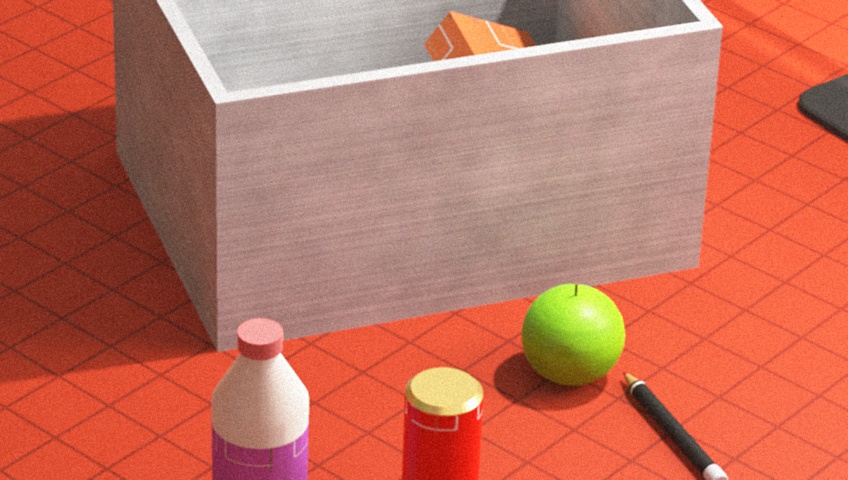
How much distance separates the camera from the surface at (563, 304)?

Estimated at 223 centimetres.

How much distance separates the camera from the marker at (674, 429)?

Estimated at 221 centimetres.

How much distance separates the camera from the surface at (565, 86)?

Estimated at 227 centimetres.

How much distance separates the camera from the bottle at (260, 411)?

Estimated at 200 centimetres.

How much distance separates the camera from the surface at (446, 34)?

Estimated at 249 centimetres.

